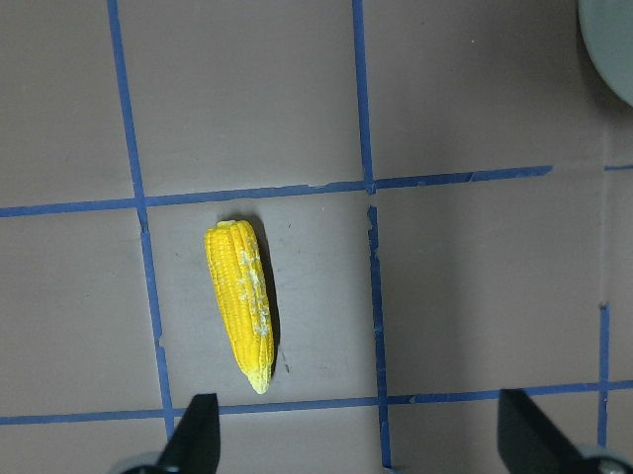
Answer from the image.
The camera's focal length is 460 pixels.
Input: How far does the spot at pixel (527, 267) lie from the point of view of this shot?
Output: Somewhere near 47.7 cm.
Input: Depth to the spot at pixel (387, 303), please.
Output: I'd estimate 48.8 cm.
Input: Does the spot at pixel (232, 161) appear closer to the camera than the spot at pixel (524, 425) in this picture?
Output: no
